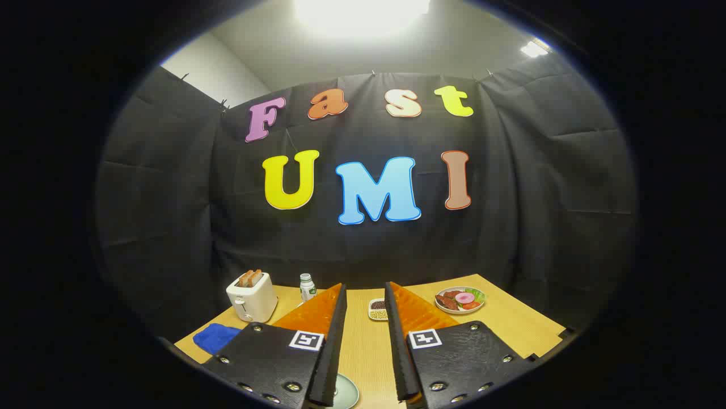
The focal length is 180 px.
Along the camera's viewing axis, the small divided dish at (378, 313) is 20.9 inches out.
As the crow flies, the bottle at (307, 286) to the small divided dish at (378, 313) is 10.4 inches.
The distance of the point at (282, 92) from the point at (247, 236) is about 33.3 inches.
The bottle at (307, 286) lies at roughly 20.4 inches from the camera.
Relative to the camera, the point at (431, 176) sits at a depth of 28.2 inches.
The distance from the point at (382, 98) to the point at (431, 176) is 18.6 inches.
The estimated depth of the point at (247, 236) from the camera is 27.4 inches.
